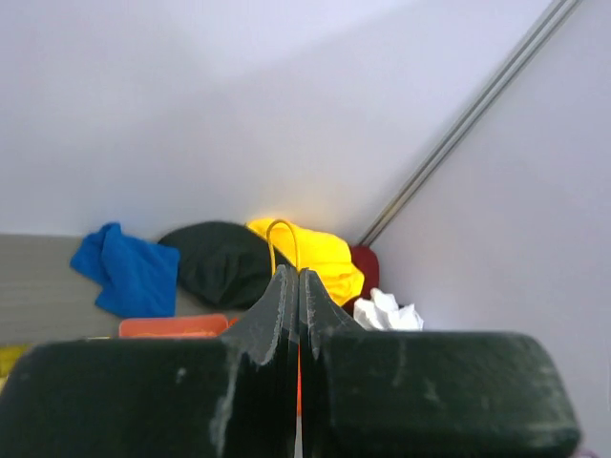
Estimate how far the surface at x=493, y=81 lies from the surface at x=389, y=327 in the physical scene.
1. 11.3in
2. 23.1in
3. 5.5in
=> 2
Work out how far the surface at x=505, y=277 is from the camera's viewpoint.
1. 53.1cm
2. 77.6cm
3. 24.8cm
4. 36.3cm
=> 2
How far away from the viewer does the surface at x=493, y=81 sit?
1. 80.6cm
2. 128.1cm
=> 1
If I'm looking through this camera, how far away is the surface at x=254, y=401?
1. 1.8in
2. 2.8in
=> 1
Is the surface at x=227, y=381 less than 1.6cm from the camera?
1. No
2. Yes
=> 1
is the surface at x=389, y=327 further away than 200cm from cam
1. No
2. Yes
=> 1
